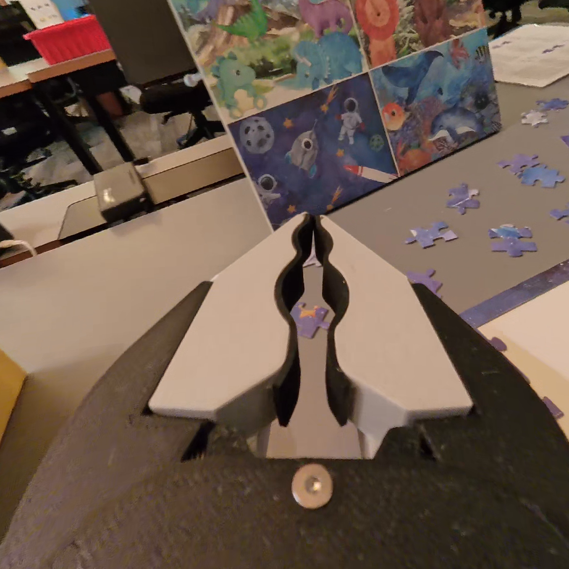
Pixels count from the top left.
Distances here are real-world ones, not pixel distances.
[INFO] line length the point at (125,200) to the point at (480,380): 45 cm
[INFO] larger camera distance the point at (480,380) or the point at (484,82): the point at (484,82)
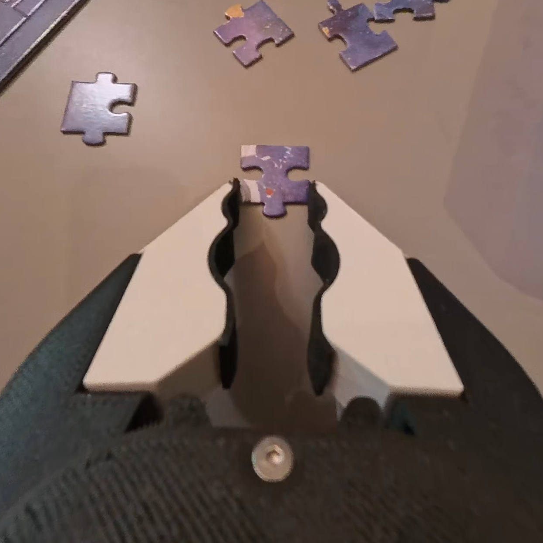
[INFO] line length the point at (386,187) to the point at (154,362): 12 cm
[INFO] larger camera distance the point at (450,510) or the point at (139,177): the point at (139,177)
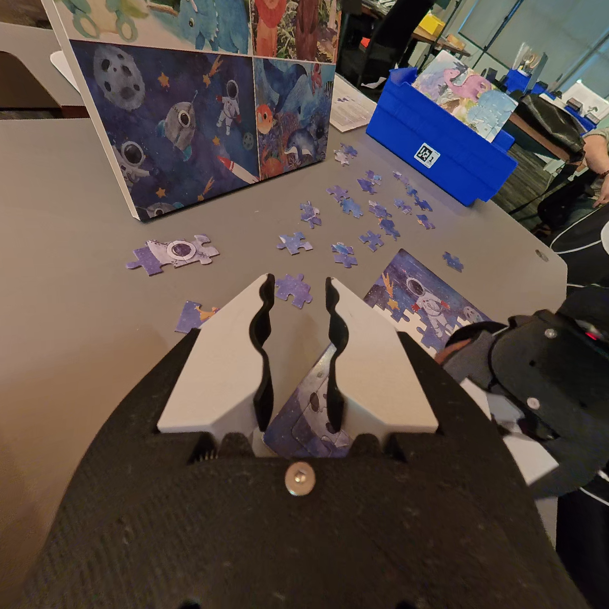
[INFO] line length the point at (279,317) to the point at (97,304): 13 cm
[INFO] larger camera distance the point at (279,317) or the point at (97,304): the point at (279,317)
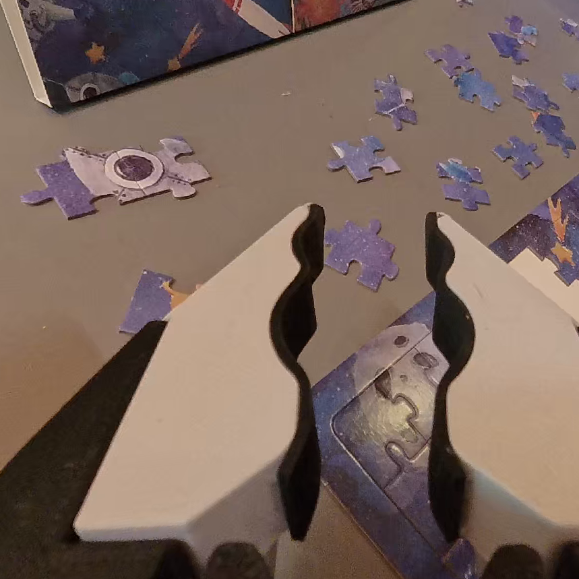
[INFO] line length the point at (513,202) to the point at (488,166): 3 cm
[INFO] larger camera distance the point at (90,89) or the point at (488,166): the point at (488,166)
